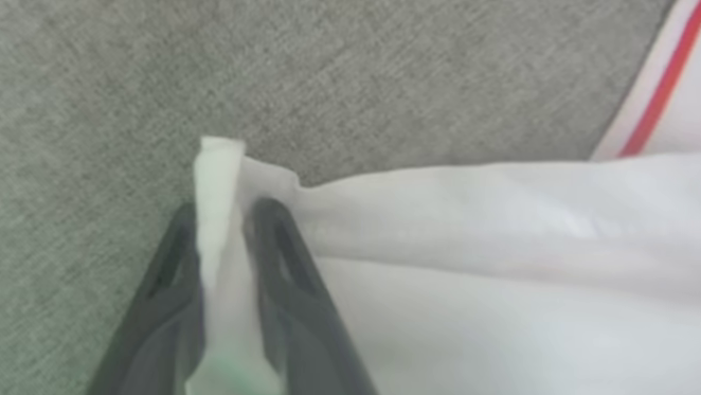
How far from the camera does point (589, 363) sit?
3.91 inches

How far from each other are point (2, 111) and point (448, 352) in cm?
9.0

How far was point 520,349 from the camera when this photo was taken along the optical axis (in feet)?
0.318

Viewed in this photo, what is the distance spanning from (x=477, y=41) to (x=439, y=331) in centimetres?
5.6

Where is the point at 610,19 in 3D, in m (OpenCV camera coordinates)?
(0.053, -0.037, 0.116)

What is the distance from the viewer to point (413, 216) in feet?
0.320

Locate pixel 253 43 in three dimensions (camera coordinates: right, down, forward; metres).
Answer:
(-0.018, -0.029, 0.095)

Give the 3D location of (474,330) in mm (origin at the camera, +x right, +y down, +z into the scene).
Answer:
(21, 23, 96)

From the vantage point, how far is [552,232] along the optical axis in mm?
102

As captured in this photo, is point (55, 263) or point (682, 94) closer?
point (55, 263)

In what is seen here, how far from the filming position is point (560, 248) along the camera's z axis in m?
0.102

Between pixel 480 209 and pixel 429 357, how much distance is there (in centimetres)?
2.8

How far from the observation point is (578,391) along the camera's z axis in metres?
0.099

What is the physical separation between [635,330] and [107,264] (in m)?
0.095

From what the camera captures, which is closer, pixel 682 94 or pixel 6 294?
pixel 6 294

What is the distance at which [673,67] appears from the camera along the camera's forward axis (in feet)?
0.385

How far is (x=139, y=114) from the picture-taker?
9.0 cm

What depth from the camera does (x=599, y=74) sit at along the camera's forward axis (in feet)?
0.379

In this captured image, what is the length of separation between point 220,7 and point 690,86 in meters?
0.097

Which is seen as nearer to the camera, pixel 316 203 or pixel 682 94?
pixel 316 203
